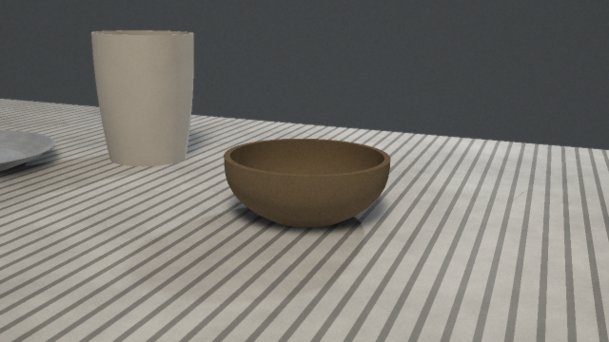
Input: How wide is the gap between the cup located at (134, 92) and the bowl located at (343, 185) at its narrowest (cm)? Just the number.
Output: 12
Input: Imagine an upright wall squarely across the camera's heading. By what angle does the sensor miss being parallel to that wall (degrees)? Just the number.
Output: 14
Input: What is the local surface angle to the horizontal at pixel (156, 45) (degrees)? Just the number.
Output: 89
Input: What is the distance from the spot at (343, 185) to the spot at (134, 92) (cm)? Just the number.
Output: 23
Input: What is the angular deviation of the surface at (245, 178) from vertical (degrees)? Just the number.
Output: 3
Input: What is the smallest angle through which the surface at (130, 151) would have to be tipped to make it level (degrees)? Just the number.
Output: 81
